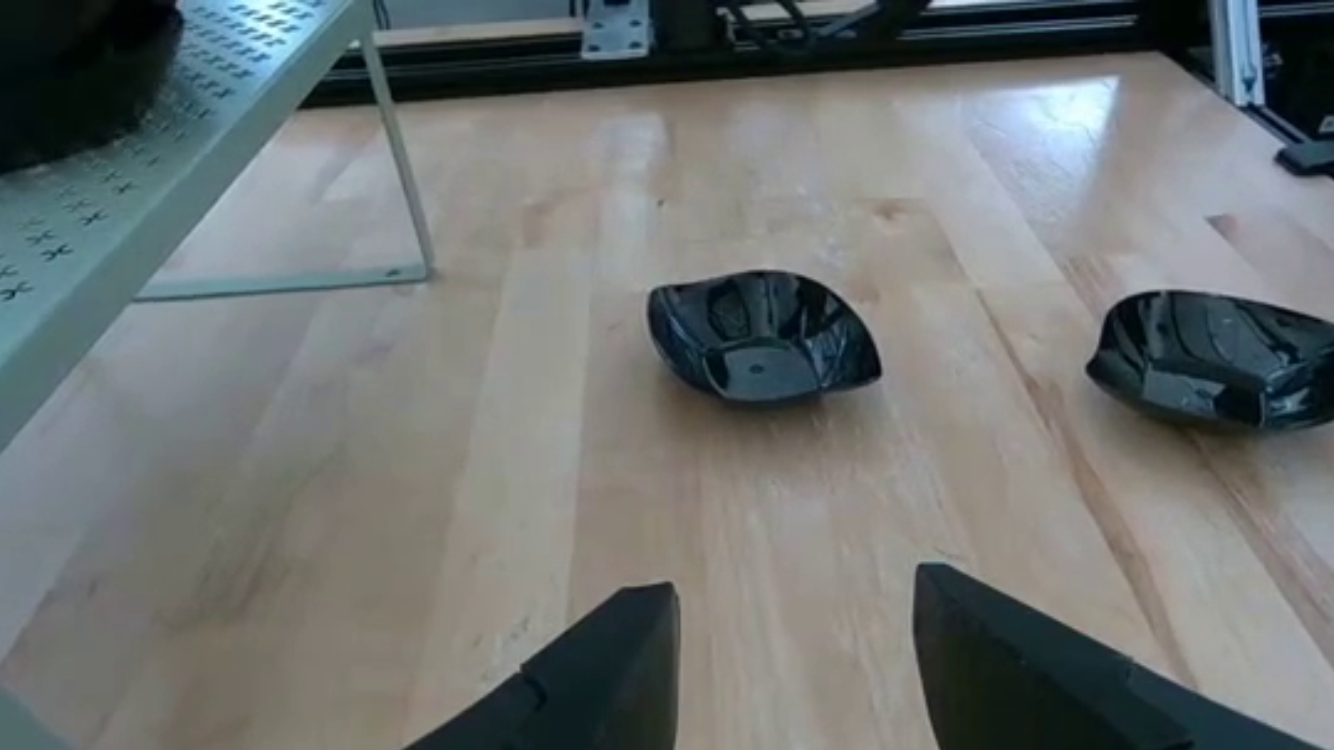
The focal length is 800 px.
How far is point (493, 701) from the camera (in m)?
0.070
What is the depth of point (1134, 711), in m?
0.065
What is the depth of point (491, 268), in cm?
42.1
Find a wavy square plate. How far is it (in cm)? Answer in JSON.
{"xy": [761, 335], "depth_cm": 34.5}
